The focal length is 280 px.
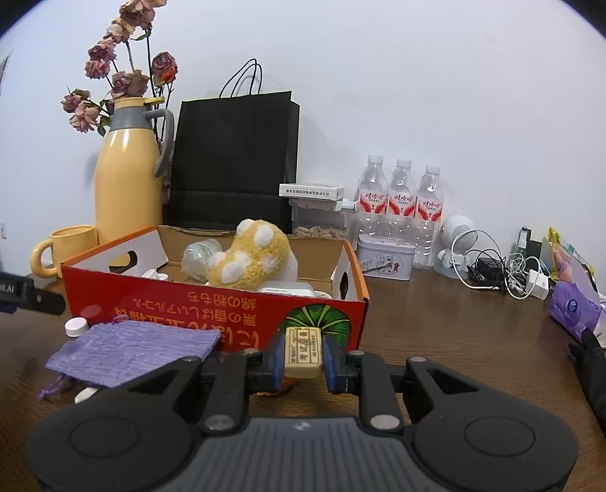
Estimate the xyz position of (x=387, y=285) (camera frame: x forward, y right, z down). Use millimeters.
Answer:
(457, 140, 21)

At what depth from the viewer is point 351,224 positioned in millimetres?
494

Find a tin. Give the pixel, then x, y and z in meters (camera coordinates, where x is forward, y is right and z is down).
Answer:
(386, 261), at (0.481, 0.147, -0.020)

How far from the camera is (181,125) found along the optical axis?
0.489m

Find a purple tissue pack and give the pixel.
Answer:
(572,310)

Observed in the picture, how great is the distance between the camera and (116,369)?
0.496 ft

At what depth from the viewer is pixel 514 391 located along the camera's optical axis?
20.0 cm

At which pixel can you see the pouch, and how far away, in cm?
(133, 350), 17.9 cm

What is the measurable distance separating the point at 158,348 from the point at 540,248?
73.5cm

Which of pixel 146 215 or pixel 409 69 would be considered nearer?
pixel 146 215

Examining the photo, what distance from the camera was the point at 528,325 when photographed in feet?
1.085

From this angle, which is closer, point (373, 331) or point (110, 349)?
point (110, 349)

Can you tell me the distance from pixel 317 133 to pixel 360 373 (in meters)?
0.577

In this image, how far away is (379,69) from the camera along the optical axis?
0.485 meters

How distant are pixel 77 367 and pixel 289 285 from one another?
0.719 ft

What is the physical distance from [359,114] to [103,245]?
1.769ft

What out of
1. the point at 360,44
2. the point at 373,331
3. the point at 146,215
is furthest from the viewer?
the point at 360,44

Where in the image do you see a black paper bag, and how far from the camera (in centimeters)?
(235, 163), 49.5 centimeters

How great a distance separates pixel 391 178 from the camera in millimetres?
552

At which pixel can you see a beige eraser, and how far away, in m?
[303,352], 0.119 m

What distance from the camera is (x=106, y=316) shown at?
9.34 inches

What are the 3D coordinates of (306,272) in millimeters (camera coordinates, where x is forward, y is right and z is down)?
(442, 5, -1)
